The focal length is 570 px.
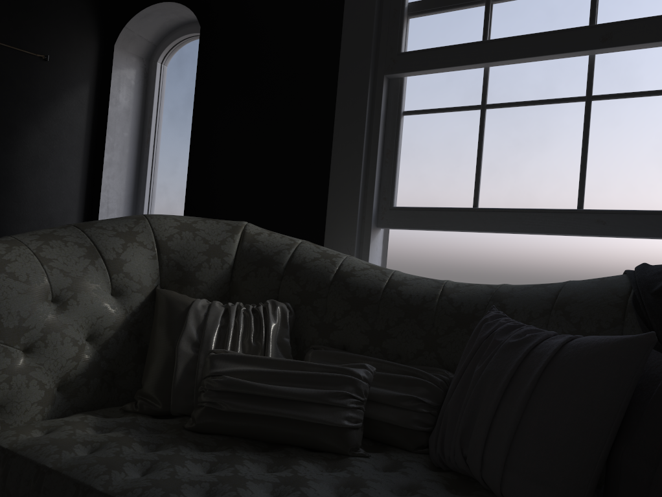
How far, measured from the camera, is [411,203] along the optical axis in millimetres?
2695

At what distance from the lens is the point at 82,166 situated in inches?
156

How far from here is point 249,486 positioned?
1.30 meters

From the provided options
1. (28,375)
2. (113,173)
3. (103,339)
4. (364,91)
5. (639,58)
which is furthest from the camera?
(113,173)

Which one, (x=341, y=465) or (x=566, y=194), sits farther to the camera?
(x=566, y=194)

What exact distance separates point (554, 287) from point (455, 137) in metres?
1.01

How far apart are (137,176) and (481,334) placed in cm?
329

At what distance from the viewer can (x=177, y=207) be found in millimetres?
4056

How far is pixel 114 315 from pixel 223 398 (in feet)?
1.99

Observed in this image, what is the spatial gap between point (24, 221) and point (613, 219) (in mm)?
3338

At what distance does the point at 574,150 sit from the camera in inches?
91.7

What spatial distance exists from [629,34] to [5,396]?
97.5 inches

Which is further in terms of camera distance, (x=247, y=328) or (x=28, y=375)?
(x=247, y=328)

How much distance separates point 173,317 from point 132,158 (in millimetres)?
2546

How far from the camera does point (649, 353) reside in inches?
51.0

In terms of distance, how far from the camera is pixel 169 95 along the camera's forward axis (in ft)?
13.7

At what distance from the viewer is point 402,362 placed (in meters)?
1.91

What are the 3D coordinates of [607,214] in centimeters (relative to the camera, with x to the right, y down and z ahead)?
(107, -13, 222)

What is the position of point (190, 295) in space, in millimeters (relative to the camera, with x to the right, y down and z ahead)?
(-536, 177, 2180)

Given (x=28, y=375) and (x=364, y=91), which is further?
(x=364, y=91)

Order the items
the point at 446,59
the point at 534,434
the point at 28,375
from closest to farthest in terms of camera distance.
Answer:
the point at 534,434 → the point at 28,375 → the point at 446,59

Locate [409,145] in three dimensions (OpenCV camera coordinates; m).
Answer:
(0.37, -0.49, 2.73)

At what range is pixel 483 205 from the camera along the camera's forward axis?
8.24 feet
